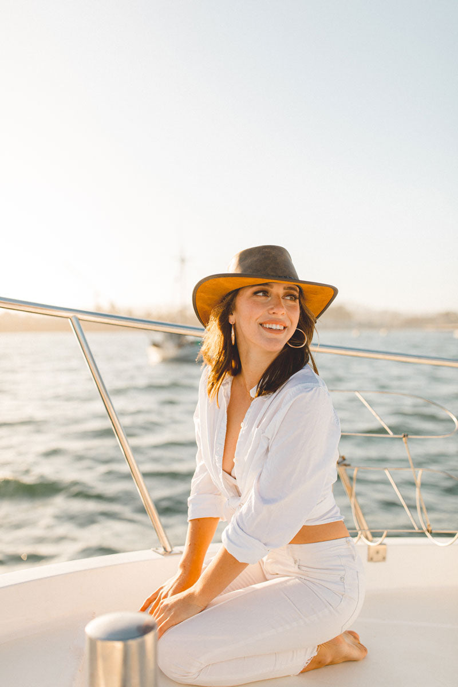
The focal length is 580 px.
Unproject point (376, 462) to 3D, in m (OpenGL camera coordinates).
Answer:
(2.74, -2.20, -10.80)

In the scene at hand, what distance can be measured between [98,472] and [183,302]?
23.4 metres

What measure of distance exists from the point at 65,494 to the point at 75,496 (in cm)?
19

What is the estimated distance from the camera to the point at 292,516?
128 cm

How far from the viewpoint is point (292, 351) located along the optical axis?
1535 millimetres

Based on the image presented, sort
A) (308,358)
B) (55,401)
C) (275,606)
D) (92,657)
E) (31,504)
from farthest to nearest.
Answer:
(55,401)
(31,504)
(308,358)
(275,606)
(92,657)

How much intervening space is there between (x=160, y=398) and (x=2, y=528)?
13.1 metres

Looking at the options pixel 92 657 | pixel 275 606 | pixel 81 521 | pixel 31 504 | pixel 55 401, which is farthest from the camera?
pixel 55 401

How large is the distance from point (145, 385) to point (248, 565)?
79.6ft

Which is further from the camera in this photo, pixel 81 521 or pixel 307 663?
pixel 81 521

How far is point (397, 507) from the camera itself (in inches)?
285

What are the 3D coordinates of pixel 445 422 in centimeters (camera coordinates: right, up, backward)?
(531, -193, -1427)

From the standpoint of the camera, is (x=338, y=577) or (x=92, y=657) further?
(x=338, y=577)

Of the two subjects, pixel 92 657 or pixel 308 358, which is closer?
pixel 92 657

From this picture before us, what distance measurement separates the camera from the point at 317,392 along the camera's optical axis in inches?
53.0

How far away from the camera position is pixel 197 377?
2991 centimetres

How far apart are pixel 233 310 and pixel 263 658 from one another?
860 mm

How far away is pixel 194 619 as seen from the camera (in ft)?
4.26

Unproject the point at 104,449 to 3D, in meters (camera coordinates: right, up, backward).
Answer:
(-2.69, -2.29, -12.57)

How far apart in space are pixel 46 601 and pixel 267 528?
713 mm

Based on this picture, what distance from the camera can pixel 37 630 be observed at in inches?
60.1

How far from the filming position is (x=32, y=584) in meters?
1.56

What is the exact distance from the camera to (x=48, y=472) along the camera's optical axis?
11.3 meters
